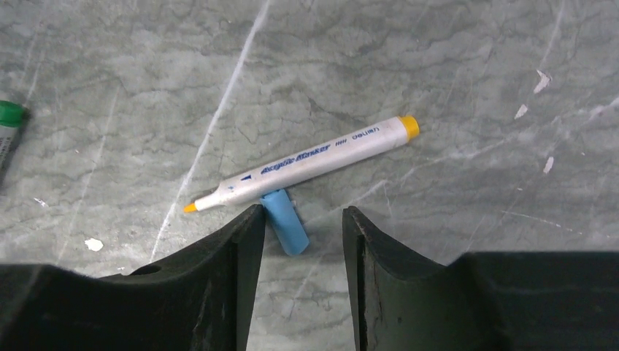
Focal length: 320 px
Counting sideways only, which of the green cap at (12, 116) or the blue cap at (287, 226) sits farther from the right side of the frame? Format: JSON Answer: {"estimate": "the green cap"}
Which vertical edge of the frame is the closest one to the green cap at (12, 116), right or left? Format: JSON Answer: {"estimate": "left"}
